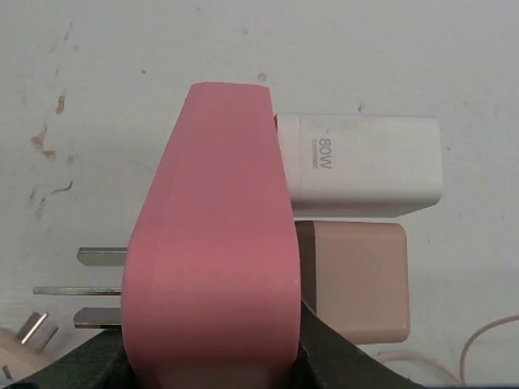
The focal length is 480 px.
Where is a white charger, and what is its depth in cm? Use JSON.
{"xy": [361, 163], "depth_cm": 15.6}
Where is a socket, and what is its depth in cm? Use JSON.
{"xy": [213, 280], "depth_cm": 8.3}
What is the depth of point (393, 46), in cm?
44.9
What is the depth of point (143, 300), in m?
0.081
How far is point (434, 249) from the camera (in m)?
0.389
